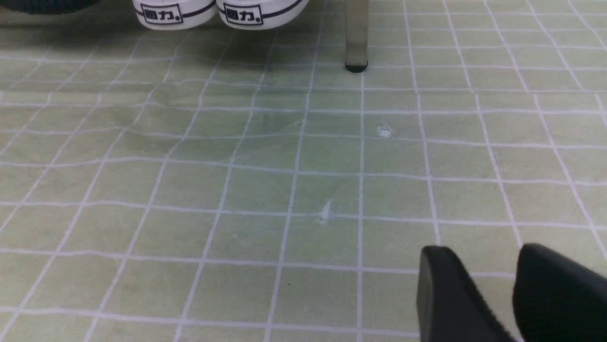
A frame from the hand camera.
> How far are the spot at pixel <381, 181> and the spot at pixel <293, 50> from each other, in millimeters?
212
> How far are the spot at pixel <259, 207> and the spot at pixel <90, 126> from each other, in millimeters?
186
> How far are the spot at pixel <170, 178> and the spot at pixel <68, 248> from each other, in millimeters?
82
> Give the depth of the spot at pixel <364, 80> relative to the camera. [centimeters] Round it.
41
